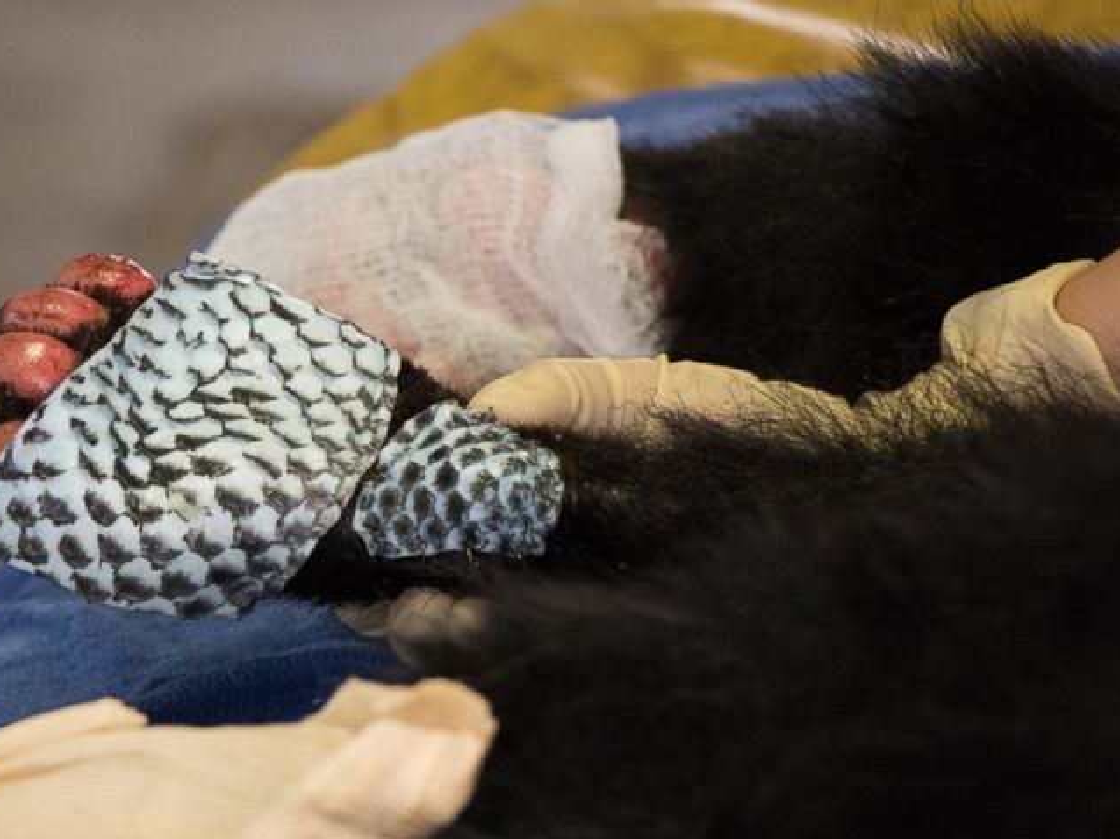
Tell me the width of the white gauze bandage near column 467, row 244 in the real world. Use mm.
92 millimetres
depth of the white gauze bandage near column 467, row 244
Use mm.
865 millimetres
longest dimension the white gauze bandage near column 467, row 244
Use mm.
150 millimetres
